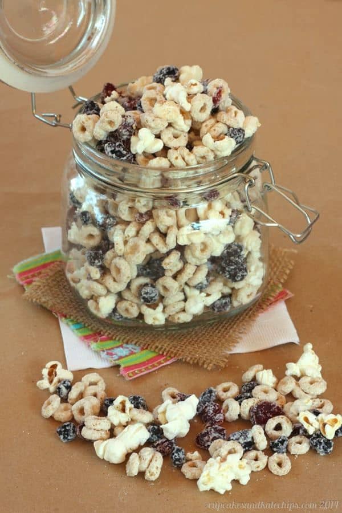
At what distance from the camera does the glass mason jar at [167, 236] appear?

23.5 inches

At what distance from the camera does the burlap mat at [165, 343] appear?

25.1 inches

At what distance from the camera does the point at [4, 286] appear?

26.8 inches

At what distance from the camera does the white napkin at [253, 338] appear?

25.4 inches

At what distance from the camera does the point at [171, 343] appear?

25.1 inches

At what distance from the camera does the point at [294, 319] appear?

25.9 inches

